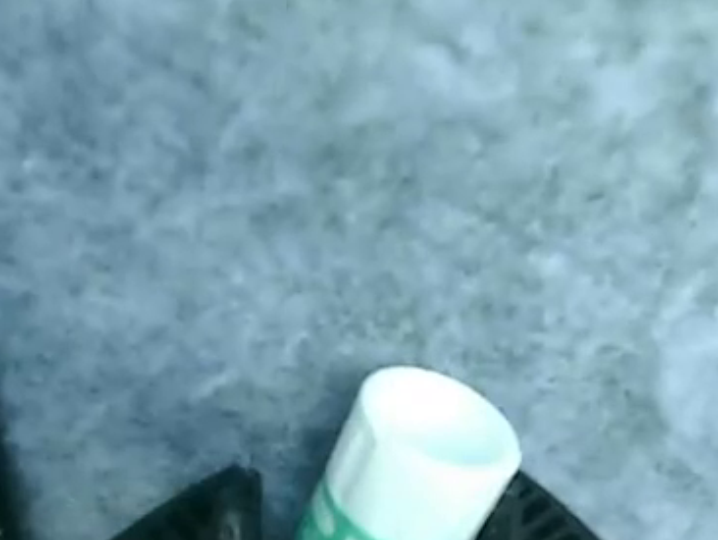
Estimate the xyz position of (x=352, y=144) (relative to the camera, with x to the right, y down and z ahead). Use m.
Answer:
(-0.001, -0.013, 0.095)

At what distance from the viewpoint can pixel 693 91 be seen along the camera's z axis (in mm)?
93

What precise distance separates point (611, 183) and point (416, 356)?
3.0cm

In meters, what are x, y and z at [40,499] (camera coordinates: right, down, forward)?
(-0.043, 0.031, 0.116)

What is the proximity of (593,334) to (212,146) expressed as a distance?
5.0 centimetres

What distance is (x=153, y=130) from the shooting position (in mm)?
93

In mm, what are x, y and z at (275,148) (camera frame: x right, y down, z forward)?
(-9, -13, 94)

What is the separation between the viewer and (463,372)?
0.11 metres

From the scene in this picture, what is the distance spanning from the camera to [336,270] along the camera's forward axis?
0.10 metres

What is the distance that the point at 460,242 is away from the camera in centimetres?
10.0

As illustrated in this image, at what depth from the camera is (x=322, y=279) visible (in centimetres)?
10.2

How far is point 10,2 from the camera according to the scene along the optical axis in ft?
0.28

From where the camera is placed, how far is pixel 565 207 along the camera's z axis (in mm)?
99

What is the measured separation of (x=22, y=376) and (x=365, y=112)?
5.3 cm

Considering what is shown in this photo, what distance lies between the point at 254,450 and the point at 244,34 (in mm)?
53

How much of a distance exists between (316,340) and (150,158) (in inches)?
1.14

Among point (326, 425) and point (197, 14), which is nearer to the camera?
point (197, 14)

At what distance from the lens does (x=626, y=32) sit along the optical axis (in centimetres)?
9.0

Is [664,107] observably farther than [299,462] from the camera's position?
No

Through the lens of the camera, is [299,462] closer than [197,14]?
No
